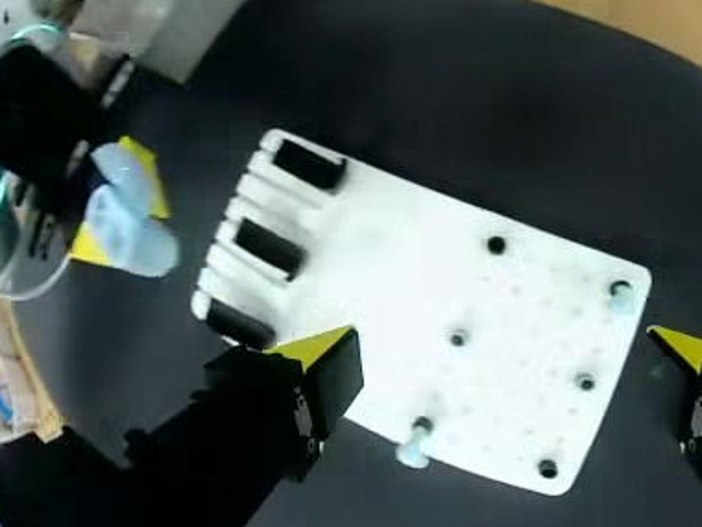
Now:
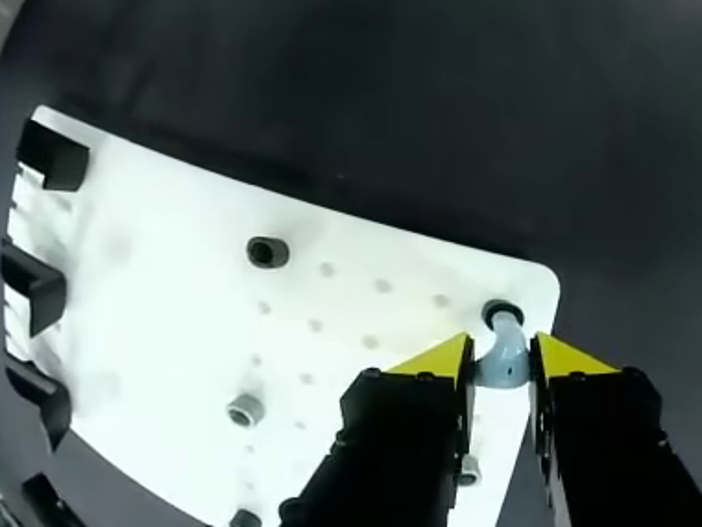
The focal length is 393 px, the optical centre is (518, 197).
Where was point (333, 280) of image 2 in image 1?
[530, 266]
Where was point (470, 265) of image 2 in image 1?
[604, 263]
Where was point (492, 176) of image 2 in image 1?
[619, 218]
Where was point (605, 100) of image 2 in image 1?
[682, 178]
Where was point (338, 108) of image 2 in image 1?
[535, 172]
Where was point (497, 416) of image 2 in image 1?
[610, 354]
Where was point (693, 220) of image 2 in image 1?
out of view
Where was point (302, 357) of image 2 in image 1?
[502, 308]
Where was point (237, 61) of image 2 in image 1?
[466, 135]
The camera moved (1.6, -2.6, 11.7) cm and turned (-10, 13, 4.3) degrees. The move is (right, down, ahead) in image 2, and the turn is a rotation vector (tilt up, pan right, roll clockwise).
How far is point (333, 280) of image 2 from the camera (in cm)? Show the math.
Match in image 1: (530, 266)
Lens distortion: too large to triangulate
Depth ≈ 11.9 cm
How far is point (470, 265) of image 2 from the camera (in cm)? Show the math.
Match in image 1: (604, 263)
Lens distortion: small
Without the rotation = (604, 263) rotated by (10, -13, -4.3) degrees = (515, 190)
Shift in y = 190 − 265 = -75 px
Pixels from centre = 190 − 197 = -7 px
Depth = (focal length × move down − pixels from centre × move ahead) ÷ shift = (393 × (-2.6) − (-7) × 11.7) ÷ (-75) = (-1021.8 − (-81.9)) ÷ (-75) = -939.9 ÷ (-75) = 12.5 cm
